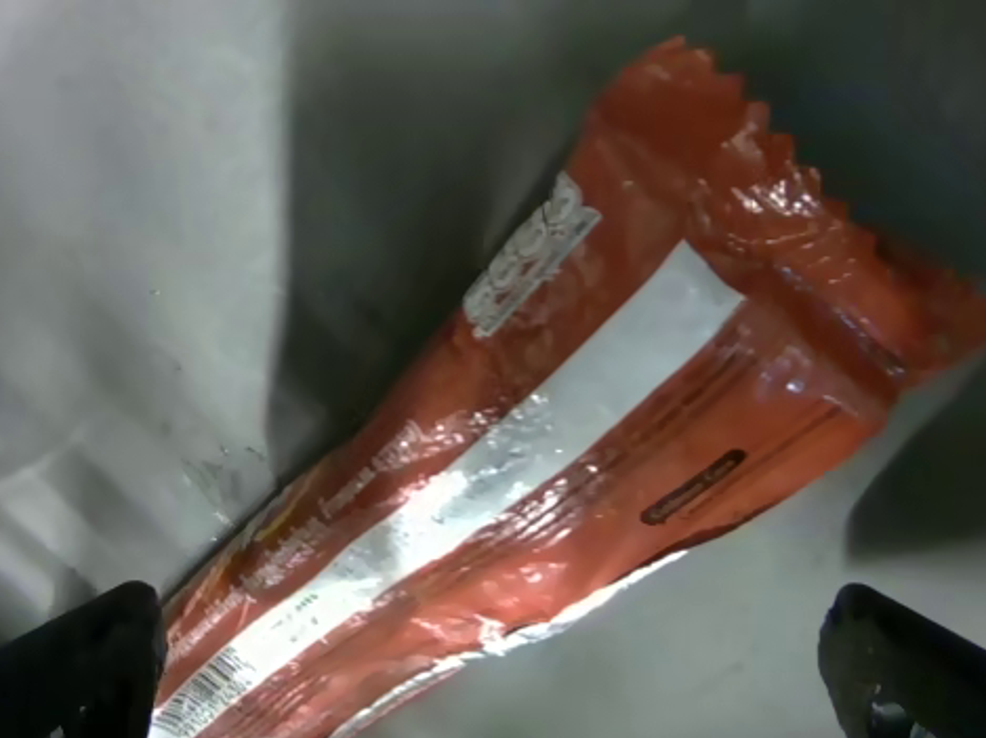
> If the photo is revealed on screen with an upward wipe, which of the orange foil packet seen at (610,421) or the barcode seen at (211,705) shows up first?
the barcode
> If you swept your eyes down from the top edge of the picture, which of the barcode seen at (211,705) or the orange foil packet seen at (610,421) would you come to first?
the orange foil packet
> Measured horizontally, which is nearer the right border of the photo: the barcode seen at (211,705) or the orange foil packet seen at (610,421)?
the orange foil packet
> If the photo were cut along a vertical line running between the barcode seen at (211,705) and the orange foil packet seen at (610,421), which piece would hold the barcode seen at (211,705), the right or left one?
left
